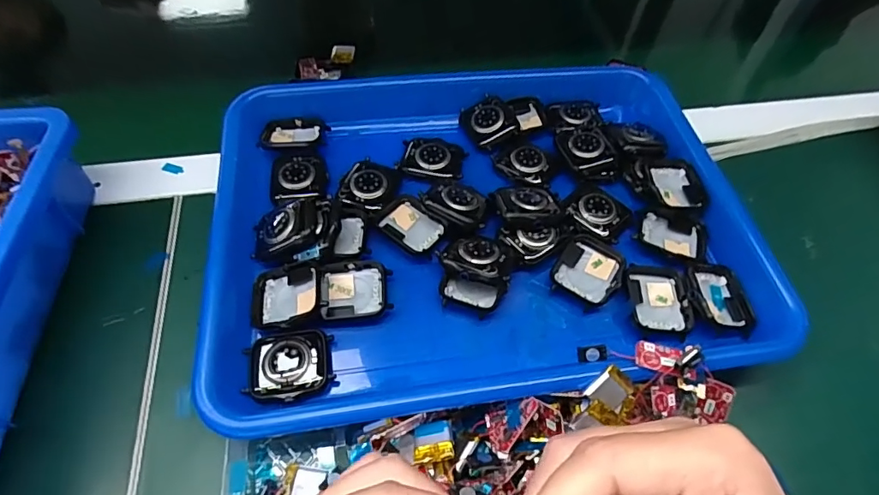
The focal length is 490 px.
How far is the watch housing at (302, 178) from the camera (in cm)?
32.9
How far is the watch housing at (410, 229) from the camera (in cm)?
31.2
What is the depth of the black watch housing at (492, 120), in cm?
36.0
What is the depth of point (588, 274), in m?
0.30
